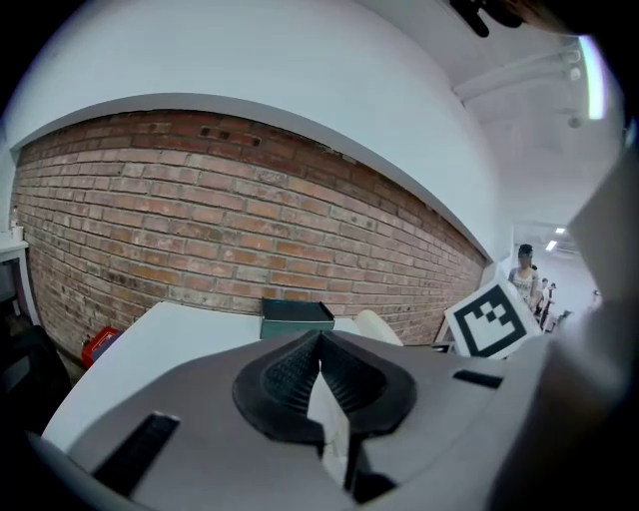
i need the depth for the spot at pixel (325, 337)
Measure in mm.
96 mm.
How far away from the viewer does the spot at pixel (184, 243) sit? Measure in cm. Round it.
41 cm.
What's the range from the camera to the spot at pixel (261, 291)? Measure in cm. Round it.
53 cm.
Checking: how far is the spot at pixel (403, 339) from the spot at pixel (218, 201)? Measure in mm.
1363 mm.
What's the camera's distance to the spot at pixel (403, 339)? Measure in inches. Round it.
37 in.
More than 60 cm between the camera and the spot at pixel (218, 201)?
No.
